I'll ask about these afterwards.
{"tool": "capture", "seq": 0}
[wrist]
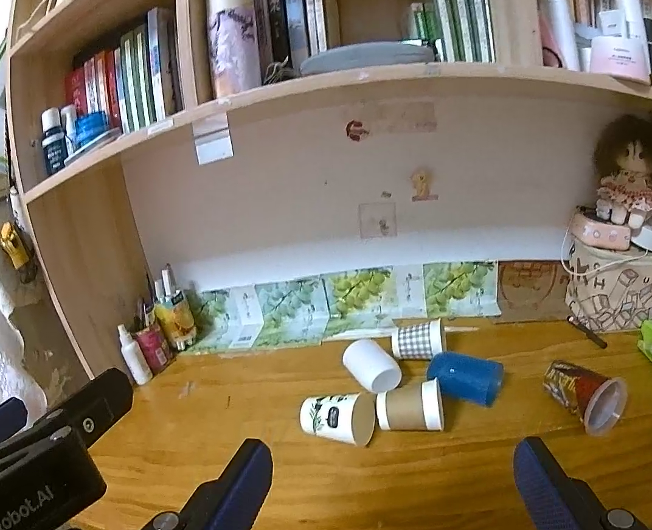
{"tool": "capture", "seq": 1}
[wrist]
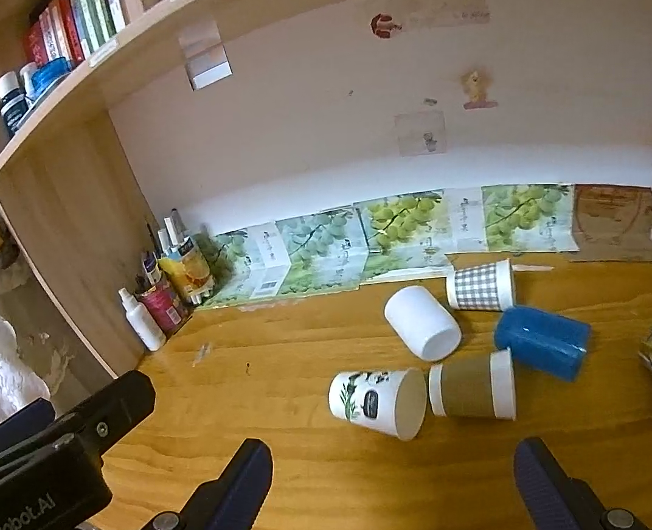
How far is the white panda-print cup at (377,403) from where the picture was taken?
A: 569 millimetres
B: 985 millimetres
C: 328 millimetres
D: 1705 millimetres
C: 328 millimetres

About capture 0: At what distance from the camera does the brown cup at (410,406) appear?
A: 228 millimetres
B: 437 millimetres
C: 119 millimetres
B: 437 millimetres

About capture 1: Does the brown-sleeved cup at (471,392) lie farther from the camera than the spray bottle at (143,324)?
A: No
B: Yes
A: No

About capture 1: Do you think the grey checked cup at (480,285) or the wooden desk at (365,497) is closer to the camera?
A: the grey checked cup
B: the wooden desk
B: the wooden desk

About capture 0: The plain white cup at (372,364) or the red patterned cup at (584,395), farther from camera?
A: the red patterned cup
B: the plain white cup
B: the plain white cup

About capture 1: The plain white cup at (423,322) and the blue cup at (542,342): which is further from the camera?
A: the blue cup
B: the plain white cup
B: the plain white cup

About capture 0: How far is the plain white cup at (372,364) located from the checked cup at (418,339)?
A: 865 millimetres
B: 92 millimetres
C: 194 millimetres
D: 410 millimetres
B: 92 millimetres

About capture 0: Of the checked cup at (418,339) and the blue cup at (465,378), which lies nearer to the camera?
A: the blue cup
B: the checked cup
A: the blue cup

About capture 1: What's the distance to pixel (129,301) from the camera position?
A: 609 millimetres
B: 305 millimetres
A: 609 millimetres

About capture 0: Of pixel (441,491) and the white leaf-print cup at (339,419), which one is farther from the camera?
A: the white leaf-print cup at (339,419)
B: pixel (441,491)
A: the white leaf-print cup at (339,419)

